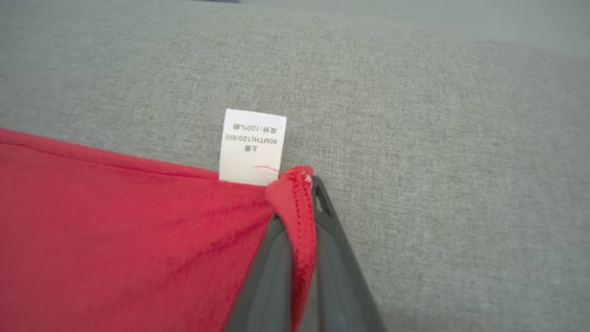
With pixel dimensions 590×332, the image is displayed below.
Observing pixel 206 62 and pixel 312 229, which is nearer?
pixel 312 229

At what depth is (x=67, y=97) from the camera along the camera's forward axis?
5.19 inches

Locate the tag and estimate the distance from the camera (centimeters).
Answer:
(252, 146), 10.4 centimeters

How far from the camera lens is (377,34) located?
0.173 meters

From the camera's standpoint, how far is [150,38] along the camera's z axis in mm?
161

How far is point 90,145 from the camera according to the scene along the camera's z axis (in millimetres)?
118

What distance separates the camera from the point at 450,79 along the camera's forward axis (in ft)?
0.500

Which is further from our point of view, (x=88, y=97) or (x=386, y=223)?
(x=88, y=97)

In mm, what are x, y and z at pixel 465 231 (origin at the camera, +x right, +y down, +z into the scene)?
(83, 32, 108)

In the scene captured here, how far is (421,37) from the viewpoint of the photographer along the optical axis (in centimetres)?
17.4

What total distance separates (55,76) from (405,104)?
0.743 feet

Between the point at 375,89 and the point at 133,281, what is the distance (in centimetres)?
16.1

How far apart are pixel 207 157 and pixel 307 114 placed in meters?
0.060

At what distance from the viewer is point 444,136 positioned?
13.1 centimetres

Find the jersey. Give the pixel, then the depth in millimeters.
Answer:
(115, 222), 101 millimeters

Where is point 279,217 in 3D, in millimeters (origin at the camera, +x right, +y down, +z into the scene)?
(-5, 19, 80)

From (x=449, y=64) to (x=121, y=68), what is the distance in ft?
0.740

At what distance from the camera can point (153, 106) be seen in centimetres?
13.1

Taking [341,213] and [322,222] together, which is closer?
[322,222]
